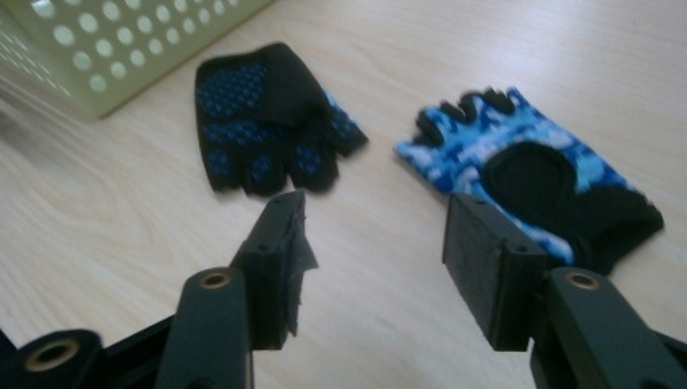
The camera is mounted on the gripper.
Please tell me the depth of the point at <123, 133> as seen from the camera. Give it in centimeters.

22.1

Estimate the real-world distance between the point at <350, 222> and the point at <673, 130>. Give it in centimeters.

19.9

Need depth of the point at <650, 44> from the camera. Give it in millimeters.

252

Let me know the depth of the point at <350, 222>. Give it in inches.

7.0

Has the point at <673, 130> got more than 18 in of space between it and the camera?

no

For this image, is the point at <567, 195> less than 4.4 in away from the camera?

no

